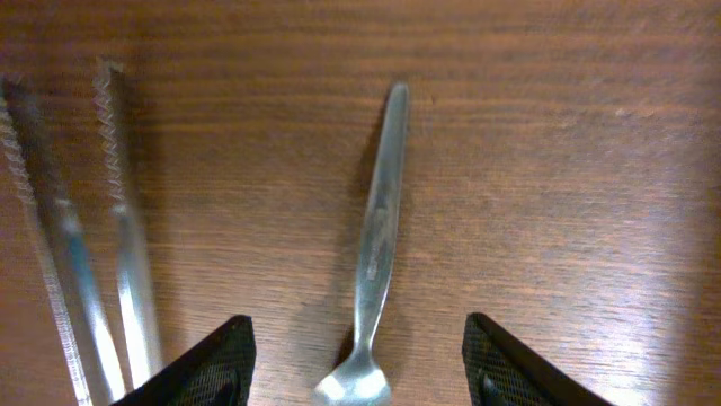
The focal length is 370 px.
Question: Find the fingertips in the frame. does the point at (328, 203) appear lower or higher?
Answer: higher

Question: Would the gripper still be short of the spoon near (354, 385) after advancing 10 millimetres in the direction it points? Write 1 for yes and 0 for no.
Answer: 1

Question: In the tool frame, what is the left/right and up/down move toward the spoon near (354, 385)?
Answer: left by 2 millimetres, down by 50 millimetres

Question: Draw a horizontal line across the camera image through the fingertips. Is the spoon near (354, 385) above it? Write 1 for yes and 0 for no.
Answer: 0

